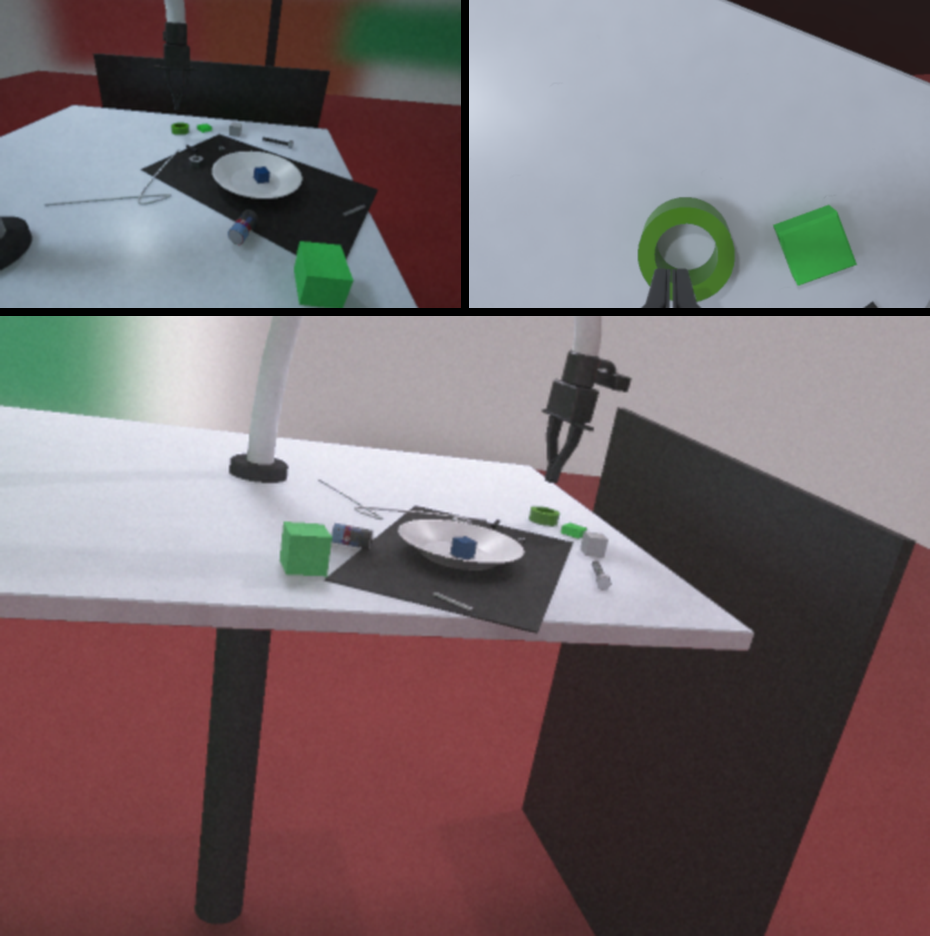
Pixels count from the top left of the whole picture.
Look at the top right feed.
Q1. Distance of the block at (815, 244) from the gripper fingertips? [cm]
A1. 9 cm in a straight line.

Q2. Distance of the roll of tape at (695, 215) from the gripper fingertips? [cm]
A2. 5 cm in a straight line.

